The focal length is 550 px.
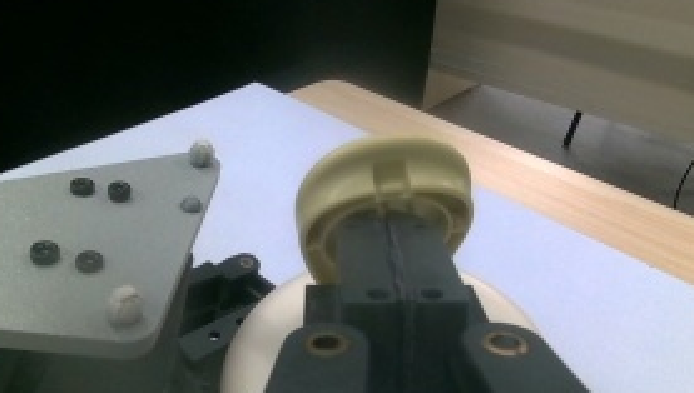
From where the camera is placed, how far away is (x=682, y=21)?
1.21 m

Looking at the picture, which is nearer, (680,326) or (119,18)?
(680,326)

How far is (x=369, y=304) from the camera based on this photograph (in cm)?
7.6

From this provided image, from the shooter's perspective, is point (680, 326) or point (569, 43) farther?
point (569, 43)

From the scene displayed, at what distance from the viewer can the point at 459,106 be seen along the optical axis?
80.35 inches

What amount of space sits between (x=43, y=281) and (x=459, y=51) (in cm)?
164.1

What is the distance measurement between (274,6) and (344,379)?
0.99 metres

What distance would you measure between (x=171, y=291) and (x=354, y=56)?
1165mm

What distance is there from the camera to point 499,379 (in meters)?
0.06

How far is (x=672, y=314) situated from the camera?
28.4 cm

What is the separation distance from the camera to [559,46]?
1.42 m

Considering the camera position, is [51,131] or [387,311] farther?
[51,131]

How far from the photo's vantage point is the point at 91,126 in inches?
30.77

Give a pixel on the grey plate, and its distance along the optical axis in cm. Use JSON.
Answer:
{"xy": [16, 254], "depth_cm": 8.5}

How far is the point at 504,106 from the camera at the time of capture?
2.02 meters

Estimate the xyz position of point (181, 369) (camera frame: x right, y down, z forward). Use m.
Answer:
(-0.045, 0.048, 0.146)

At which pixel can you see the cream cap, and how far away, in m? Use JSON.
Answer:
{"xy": [384, 191], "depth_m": 0.103}

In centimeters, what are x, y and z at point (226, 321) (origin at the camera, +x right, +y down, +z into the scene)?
(-3.6, 3.8, 16.2)

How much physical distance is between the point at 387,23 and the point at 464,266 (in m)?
1.03
